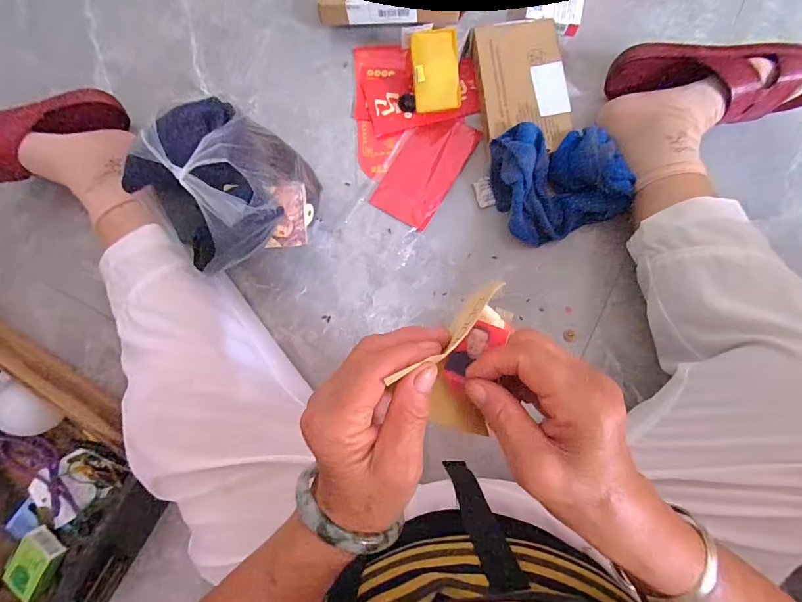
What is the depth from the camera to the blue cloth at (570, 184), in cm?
49.8
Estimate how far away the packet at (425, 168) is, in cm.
54.2
